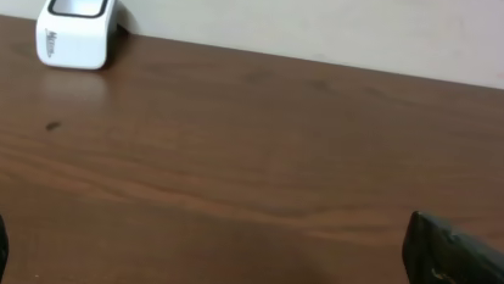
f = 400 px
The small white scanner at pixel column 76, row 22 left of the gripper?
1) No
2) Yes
2
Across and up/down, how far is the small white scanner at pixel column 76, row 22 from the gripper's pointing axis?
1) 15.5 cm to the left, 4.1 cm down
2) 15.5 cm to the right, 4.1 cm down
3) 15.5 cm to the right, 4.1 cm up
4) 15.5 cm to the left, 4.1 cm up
1
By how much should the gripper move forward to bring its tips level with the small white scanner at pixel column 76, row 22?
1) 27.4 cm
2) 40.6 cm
2
